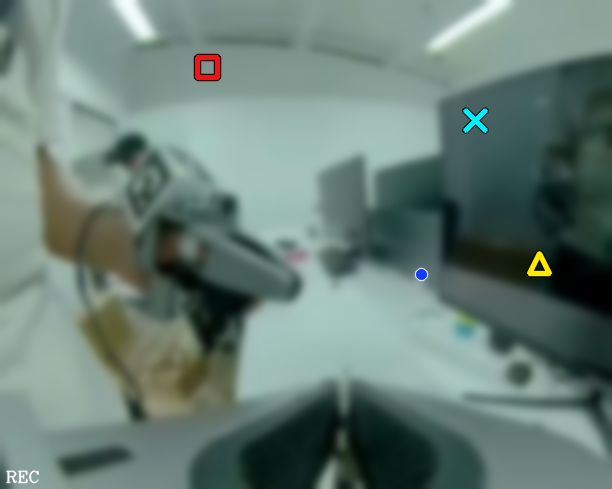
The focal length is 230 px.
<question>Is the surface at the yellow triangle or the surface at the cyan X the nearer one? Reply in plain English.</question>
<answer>The surface at the yellow triangle.</answer>
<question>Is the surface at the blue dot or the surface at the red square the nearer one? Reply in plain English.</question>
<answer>The surface at the blue dot is closer to the camera.</answer>
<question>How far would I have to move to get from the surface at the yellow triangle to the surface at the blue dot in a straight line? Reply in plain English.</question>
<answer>Estimated: 1.7 ft.</answer>
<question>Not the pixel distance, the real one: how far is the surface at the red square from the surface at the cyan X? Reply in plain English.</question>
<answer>Around 12.8 ft.</answer>
